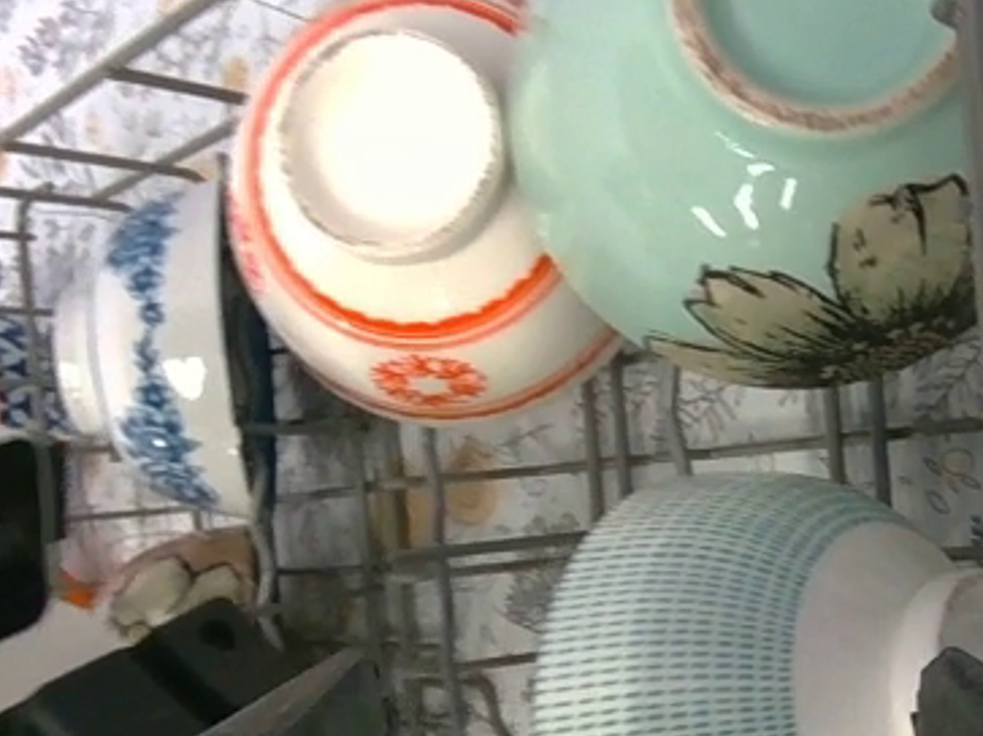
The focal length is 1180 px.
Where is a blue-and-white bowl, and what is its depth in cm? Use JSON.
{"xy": [144, 355], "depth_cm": 34.8}
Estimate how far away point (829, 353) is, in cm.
23.3
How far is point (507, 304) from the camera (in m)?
0.27
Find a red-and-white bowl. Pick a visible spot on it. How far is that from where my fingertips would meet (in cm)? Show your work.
Where the fingertips would meet: pixel (649, 674), depth ≈ 14.9 cm
Red-and-white bowl: pixel (402, 193), depth ≈ 25.0 cm
Ahead = object depth - fingertip depth = 25.0 - 14.9 = 10.1 cm
Right of the fingertips ≈ -5.3 cm
Down from the fingertips ≈ -9.0 cm
Straight-line distance = √(ahead² + right² + down²) = √(10.1² + (-5.3)² + (-9.0)²) = 14.5 cm
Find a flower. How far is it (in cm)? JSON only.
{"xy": [870, 296], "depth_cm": 21.7}
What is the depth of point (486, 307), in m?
0.27
